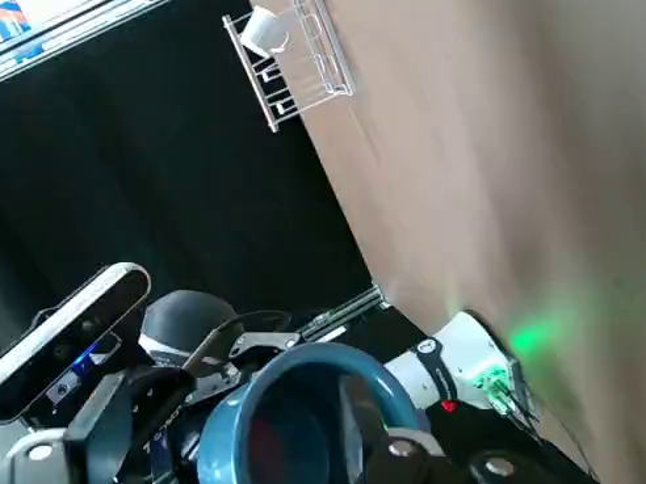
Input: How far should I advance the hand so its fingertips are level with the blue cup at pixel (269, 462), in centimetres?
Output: It's 2.4 cm.
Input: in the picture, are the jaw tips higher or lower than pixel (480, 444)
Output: The jaw tips are higher in the picture.
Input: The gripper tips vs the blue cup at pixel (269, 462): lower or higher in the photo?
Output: The gripper tips are higher in the photo.
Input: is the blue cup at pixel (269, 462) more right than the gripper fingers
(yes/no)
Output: yes
